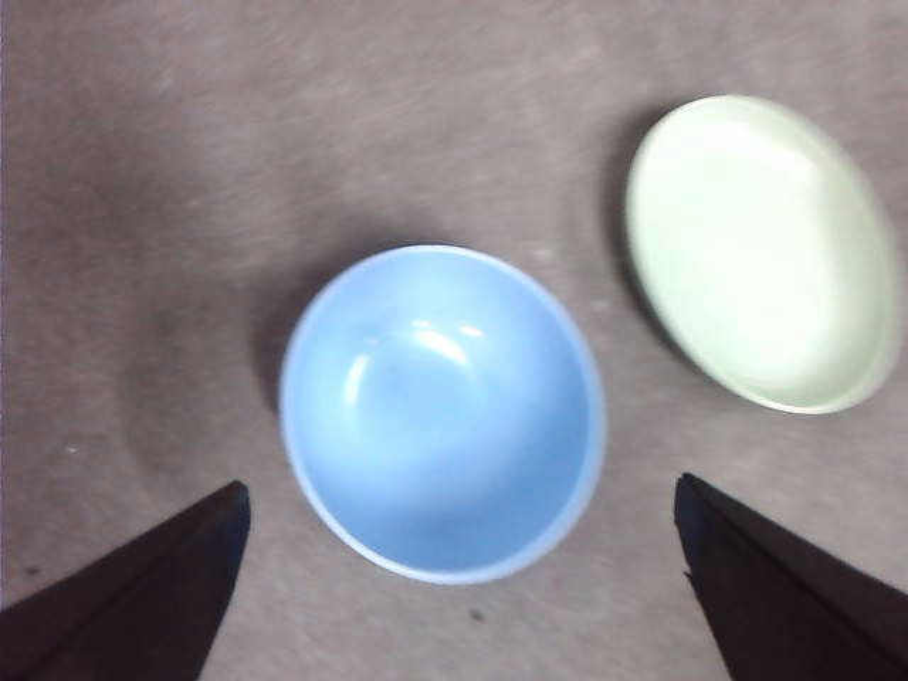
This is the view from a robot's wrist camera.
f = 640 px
The along-axis distance from the fingertips to the green plate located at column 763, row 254 works out to 305 mm.
In the photo, the green plate is found to the right of the gripper.
In the gripper's forward direction, the gap from the tips to the blue bowl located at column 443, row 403 measures 175 mm.
Centering the tool tip on the blue bowl calls for a sideways translation of 11 mm to the left.
